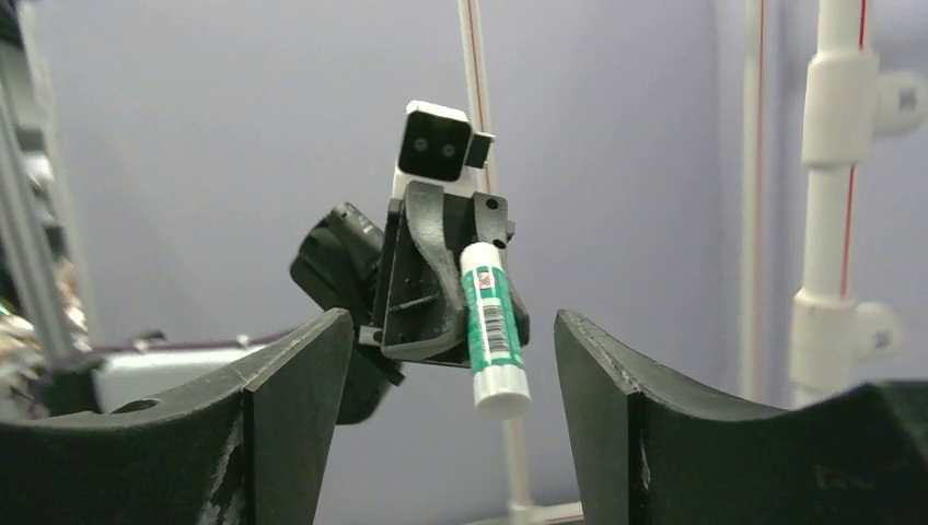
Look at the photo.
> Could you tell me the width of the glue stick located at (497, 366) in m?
0.018 m.
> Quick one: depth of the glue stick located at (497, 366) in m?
0.169 m.
